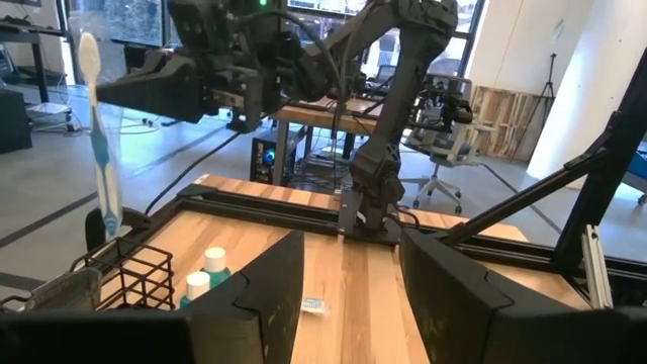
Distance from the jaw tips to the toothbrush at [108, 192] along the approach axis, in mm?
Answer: 175 mm
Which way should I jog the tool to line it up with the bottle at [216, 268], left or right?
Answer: left
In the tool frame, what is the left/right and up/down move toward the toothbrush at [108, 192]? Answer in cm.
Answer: left: 20.6 cm; down: 5.1 cm
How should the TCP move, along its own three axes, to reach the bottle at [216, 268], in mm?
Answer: left: 133 mm; down: 157 mm; forward: 215 mm
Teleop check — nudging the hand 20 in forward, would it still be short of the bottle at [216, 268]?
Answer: nope
